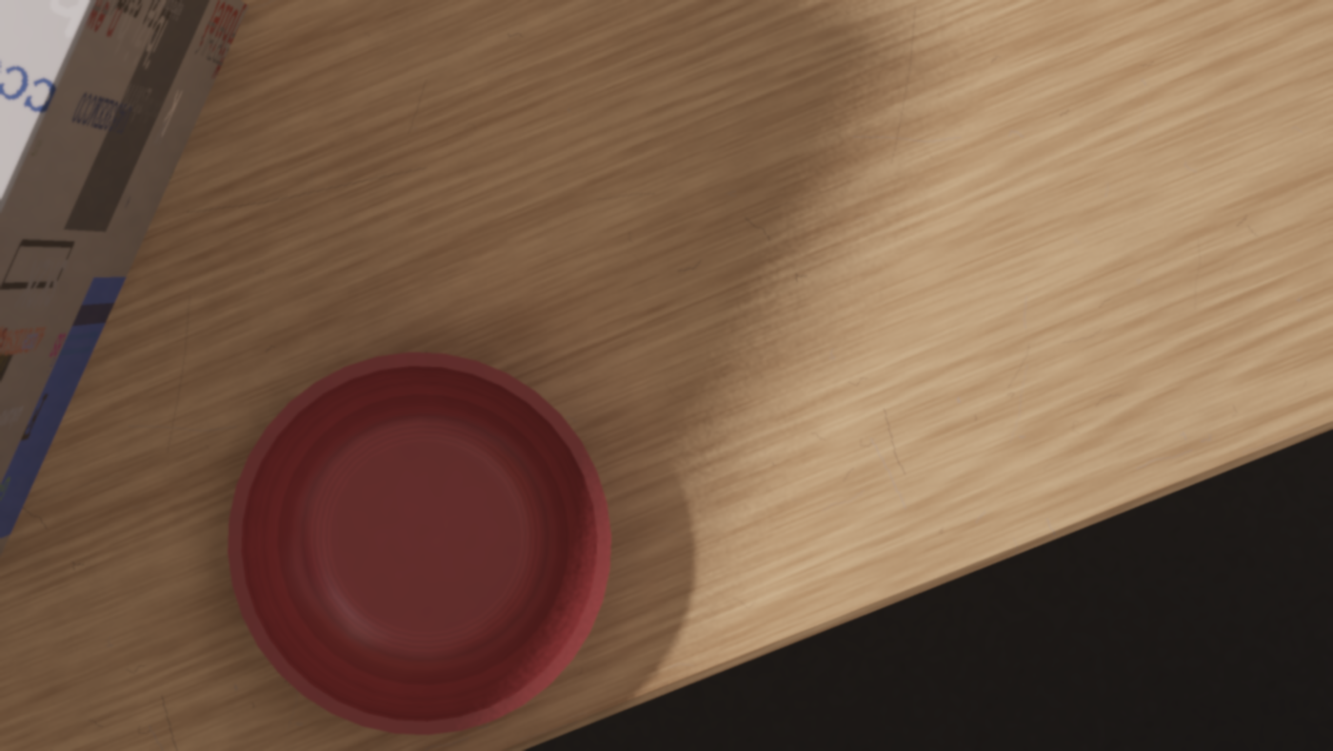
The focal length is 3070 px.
Work out how far the bowl at (419, 543) is from the camera's viewpoint. Give it in centimetres. -> 68.1
From where the camera stands, is the spot at pixel (54, 126) or the spot at pixel (803, 131) closer? -> spot at pixel (54, 126)
What is the distance between the camera and the spot at pixel (614, 578)? Give it in centimetres. -> 68.6
Is the spot at pixel (531, 470) less than 53 centimetres from the camera? Reply YES or NO. -> NO
Between the spot at pixel (571, 498) and the spot at pixel (560, 742), which is further from where the shot was taken? -> spot at pixel (560, 742)
